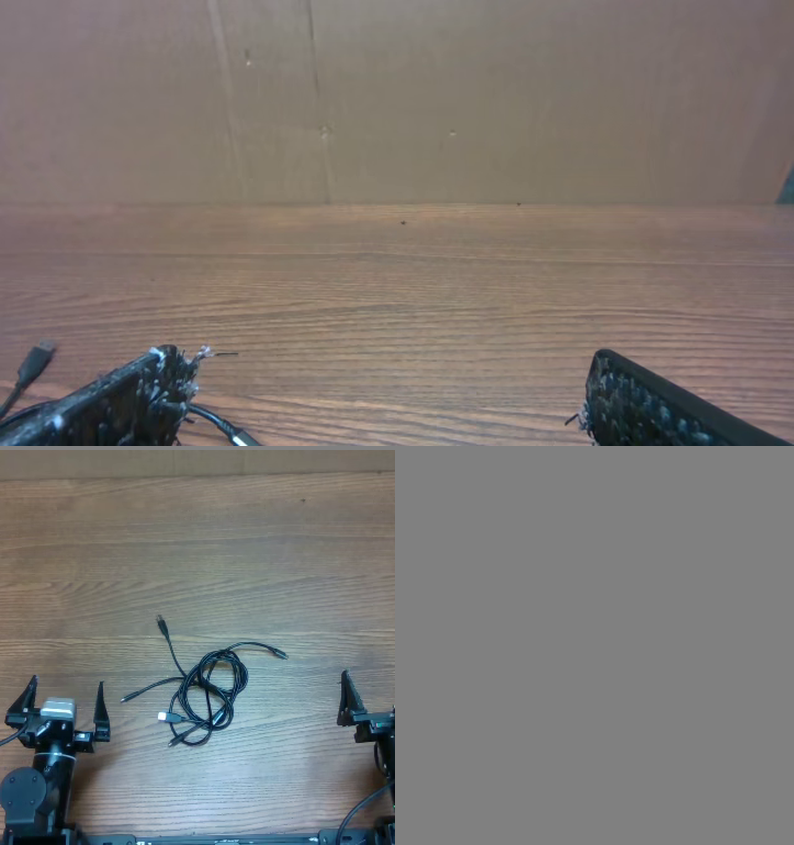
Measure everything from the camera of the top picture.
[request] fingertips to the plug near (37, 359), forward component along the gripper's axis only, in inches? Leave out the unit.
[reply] 7.8
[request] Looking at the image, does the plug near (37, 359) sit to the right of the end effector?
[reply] No
